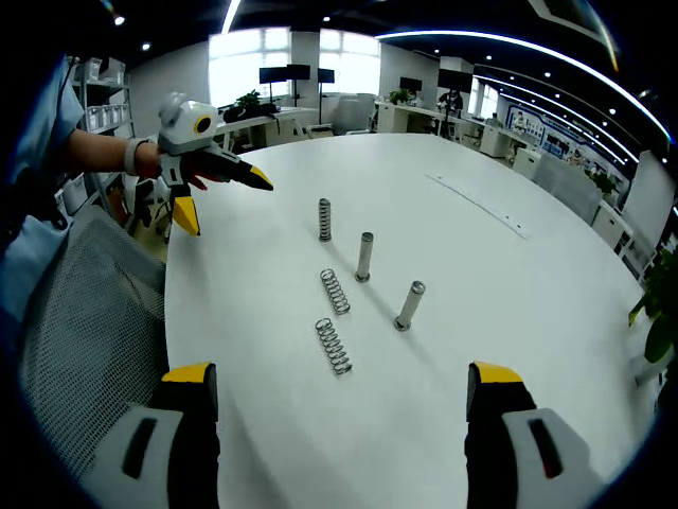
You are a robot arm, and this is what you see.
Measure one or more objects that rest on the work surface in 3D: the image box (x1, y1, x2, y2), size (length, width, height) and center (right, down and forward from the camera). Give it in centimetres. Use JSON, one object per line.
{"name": "metal pin", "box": [394, 281, 426, 331], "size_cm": [1.4, 1.0, 5.8], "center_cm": [6.2, 4.8, 18.7]}
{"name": "metal pin", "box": [355, 232, 374, 283], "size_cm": [1.5, 0.9, 5.8], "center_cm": [2.7, 0.6, 23.3]}

